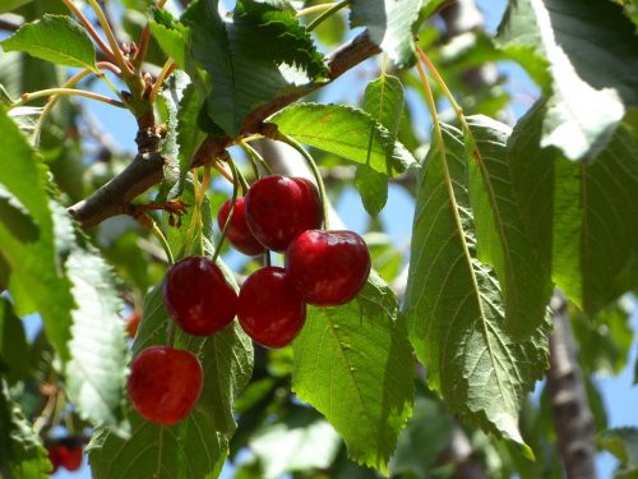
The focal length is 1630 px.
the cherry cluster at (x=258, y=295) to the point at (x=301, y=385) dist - 5.6 cm
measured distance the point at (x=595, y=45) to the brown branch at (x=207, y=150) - 11.6 cm
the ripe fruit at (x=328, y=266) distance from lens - 43.6 cm
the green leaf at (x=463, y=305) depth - 47.9 cm
